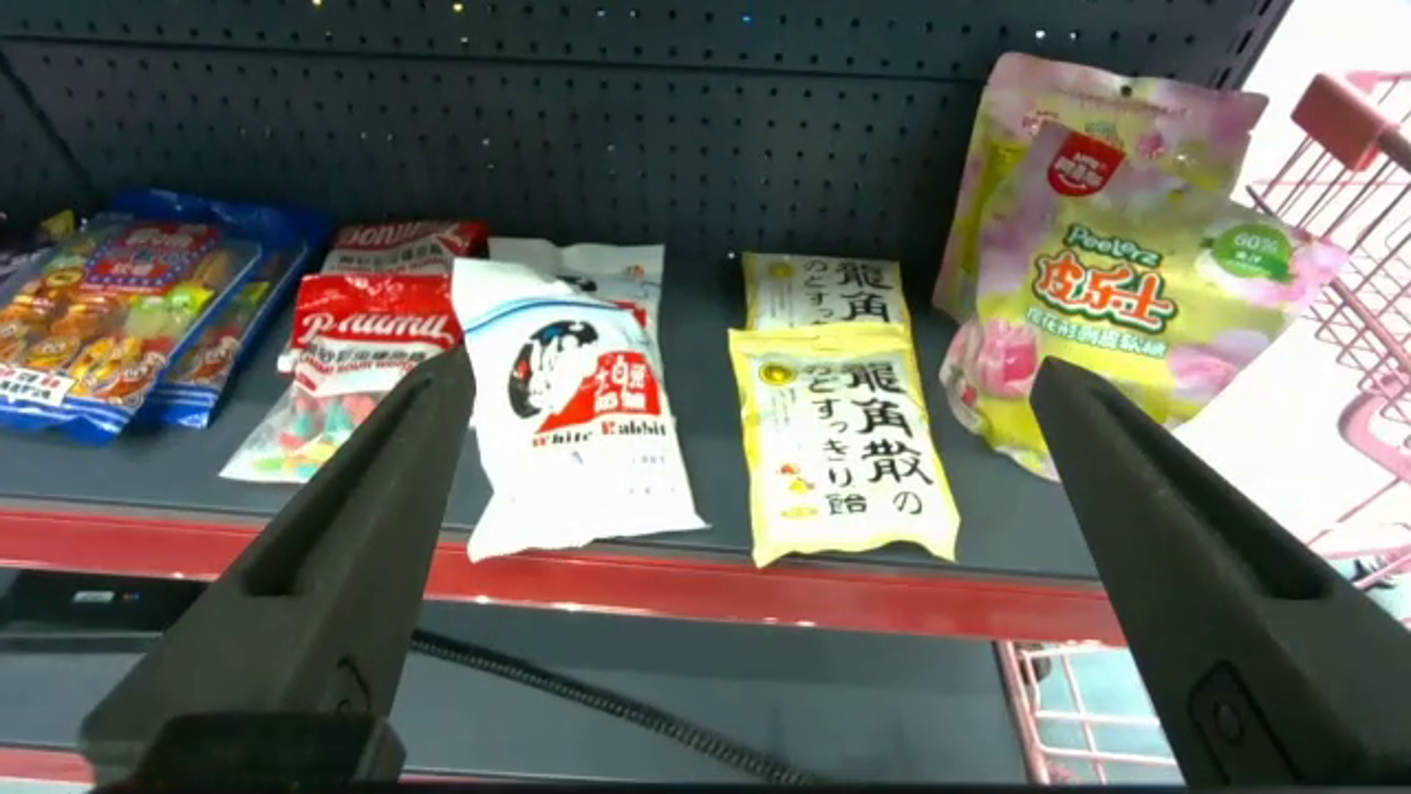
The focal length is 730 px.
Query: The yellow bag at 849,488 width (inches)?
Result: 4.8 inches
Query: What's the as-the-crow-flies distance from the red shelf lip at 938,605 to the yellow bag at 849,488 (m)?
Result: 0.087 meters
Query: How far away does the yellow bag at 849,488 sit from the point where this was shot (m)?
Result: 0.447 meters
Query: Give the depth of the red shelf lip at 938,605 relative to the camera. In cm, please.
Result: 43.9 centimeters
